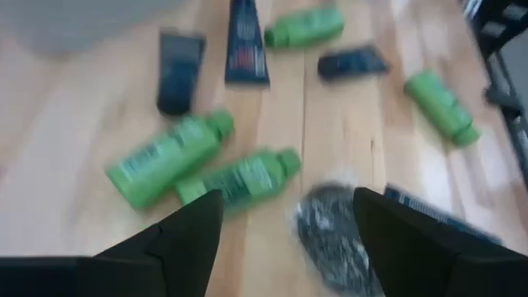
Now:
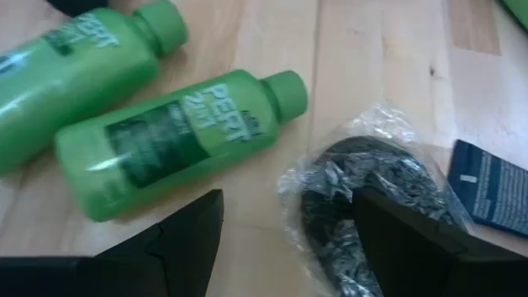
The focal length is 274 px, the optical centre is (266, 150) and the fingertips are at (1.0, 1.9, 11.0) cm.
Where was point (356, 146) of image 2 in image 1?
[327, 190]
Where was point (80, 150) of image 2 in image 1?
[191, 192]
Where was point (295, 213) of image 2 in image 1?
[295, 229]
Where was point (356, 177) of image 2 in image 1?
[327, 208]
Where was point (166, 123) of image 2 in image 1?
[232, 179]
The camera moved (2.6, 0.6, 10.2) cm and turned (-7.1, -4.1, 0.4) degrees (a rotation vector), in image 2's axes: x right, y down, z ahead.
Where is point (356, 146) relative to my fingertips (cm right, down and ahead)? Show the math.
Same point in image 1: (327, 190)
Lens distortion: small, but there's too little parallax to triangulate reliably
Depth ≈ 13.6 cm
Right of the camera = (x - centre x) · depth / focal length = (356 - 266) · 13.6 / 274 = 4.5 cm
Down from the camera = (y - centre y) · depth / focal length = (146 - 150) · 13.6 / 274 = -0.2 cm
Offset = (right, down, depth) - fingertips = (4.5, -0.2, 13.6) - (1.0, 1.9, 11.0) = (3.5, -2.1, 2.6) cm
Between the fingers? no
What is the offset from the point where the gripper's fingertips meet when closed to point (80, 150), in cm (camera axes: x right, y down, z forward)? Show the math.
Same point in image 1: (191, 192)
Lens distortion: small
Corrected for the turn = (191, 192) rotated by (7.1, 4.1, -0.4) degrees = (213, 158)
Shift in x = 213 - 80 = 133 px
Pixels from centre = 213 - 266 = -53 px
Depth = (focal length · move right - pixels from centre · move ahead) / shift = (274 · 2.6 - (-53) · 10.2) / 133 = (712.4 - (-540.6)) / 133 = 1253 / 133 = 9.4 cm
Right of the camera = (x - centre x) · depth / focal length = (80 - 266) · 9.4 / 274 = -6.4 cm
Down from the camera = (y - centre y) · depth / focal length = (150 - 150) · 9.4 / 274 = 0.0 cm
Offset = (right, down, depth) - fingertips = (-6.4, 0.0, 9.4) - (1.0, 1.9, 11.0) = (-7.4, -1.9, -1.6) cm
Between the fingers? no
